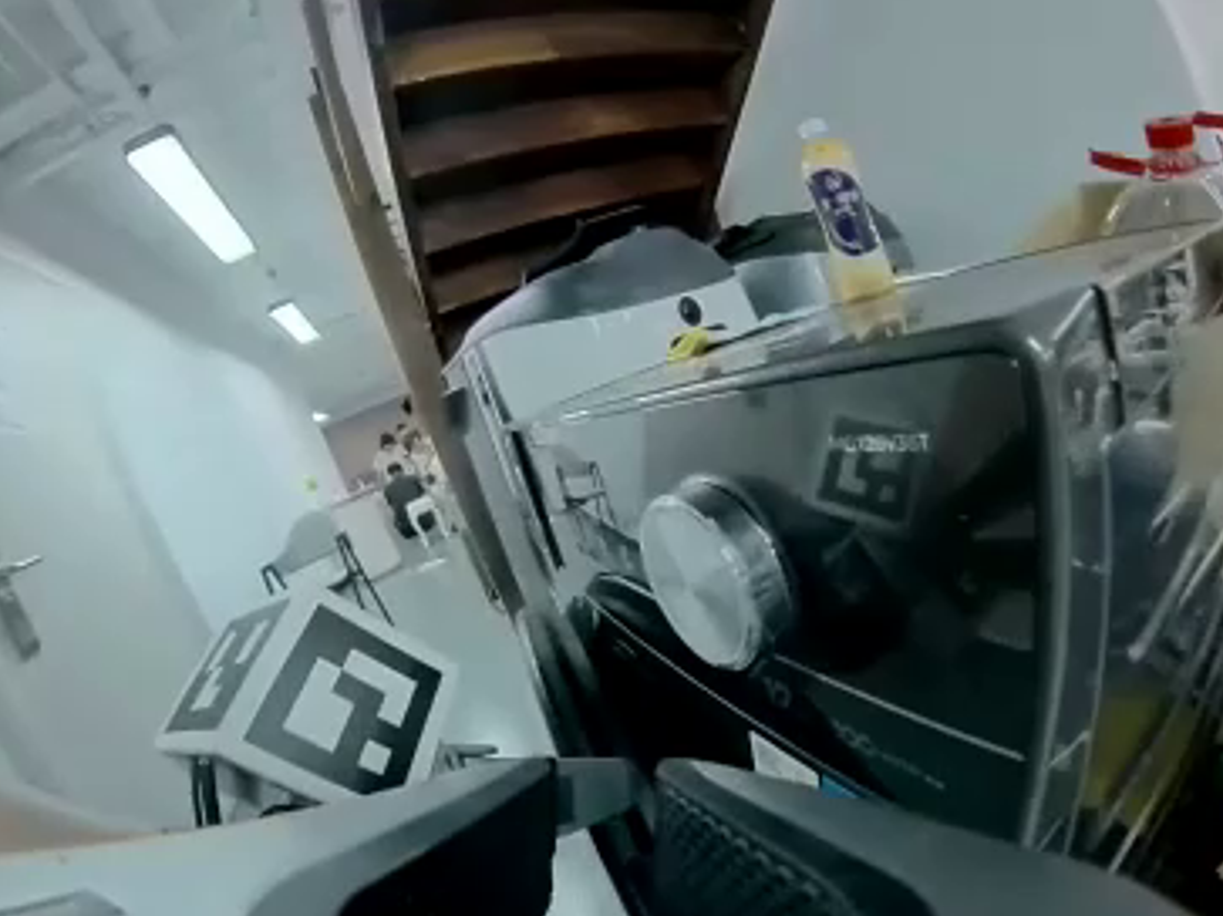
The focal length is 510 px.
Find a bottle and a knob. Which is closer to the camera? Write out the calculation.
Bottle: pixel (837, 217), depth ≈ 47.7 cm
Knob: pixel (715, 570), depth ≈ 14.4 cm
Compare the depths: 14.4 < 47.7
Closer to the camera: knob
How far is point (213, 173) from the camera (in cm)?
175.0
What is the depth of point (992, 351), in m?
0.07
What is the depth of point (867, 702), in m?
0.13
